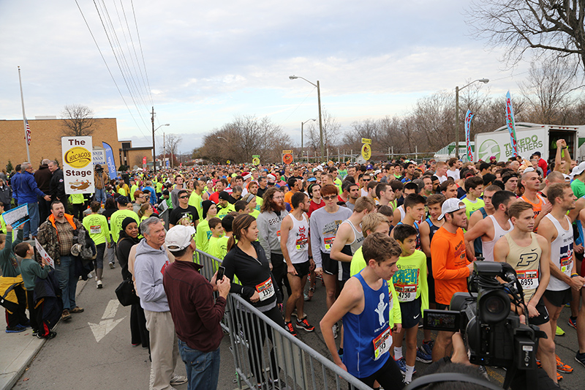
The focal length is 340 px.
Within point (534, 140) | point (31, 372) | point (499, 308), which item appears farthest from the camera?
point (534, 140)

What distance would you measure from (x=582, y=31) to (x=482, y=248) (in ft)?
67.8

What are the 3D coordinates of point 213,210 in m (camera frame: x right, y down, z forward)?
(-1.48, 0.29, 6.47)

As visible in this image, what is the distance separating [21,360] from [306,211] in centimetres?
463

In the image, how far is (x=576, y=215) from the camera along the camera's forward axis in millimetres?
4863

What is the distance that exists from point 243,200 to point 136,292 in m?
2.38

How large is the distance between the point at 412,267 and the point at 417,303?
0.44 metres

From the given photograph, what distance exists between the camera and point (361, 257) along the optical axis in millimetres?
3363

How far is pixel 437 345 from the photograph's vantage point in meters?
3.63

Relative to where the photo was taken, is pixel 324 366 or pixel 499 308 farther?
pixel 324 366

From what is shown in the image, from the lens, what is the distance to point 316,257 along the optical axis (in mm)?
5270

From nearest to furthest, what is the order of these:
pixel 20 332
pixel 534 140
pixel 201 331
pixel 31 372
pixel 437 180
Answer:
pixel 201 331 < pixel 31 372 < pixel 20 332 < pixel 437 180 < pixel 534 140

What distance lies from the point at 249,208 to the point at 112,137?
72.3 meters

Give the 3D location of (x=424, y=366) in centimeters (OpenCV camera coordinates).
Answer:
(166, 215, 430)

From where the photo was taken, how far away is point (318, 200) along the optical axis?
6770 mm

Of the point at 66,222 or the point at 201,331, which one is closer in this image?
the point at 201,331

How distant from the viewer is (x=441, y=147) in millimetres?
53062

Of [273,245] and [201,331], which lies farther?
[273,245]

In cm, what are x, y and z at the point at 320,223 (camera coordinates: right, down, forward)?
(43, 44, 526)

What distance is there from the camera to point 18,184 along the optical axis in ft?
36.3

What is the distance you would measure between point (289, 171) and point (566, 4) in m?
17.1

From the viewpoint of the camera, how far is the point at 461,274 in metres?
3.77

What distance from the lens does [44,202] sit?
38.6 ft
